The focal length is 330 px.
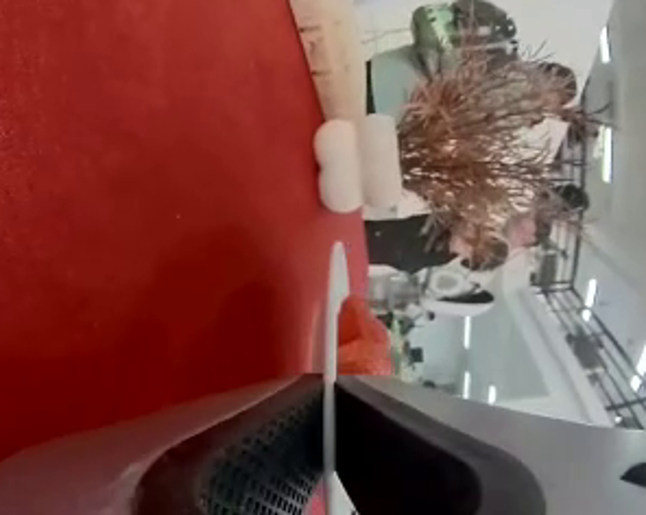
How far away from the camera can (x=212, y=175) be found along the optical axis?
5.14 inches

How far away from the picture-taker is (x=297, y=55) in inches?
9.81

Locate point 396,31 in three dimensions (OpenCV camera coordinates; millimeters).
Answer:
(620, -1870, 2339)

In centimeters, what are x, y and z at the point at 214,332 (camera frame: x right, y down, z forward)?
(-4.3, 3.1, 13.0)

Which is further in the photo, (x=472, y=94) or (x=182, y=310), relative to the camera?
(x=472, y=94)

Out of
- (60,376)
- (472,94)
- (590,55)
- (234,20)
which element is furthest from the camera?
(590,55)

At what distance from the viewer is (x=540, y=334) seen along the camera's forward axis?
3666 mm

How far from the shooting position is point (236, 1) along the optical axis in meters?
0.145

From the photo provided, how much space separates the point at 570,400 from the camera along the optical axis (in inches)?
109.64

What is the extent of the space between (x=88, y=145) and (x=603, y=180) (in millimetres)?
6096

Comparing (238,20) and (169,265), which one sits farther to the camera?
(238,20)

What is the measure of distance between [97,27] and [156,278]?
0.251 ft

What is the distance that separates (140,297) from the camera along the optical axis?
0.298ft

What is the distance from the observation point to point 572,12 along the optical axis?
204.1 cm

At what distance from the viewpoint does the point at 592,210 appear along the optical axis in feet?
14.367

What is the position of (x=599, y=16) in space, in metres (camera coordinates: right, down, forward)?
(2.572, -2.124, 2.012)

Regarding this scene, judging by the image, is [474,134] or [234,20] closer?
[234,20]

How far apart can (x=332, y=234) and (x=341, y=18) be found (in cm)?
21.1

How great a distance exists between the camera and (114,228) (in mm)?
81

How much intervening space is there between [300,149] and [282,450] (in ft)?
0.707

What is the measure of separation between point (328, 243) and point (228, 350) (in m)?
0.198

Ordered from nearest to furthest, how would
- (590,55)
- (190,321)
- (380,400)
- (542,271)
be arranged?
(380,400) < (190,321) < (590,55) < (542,271)

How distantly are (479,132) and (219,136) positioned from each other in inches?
7.98
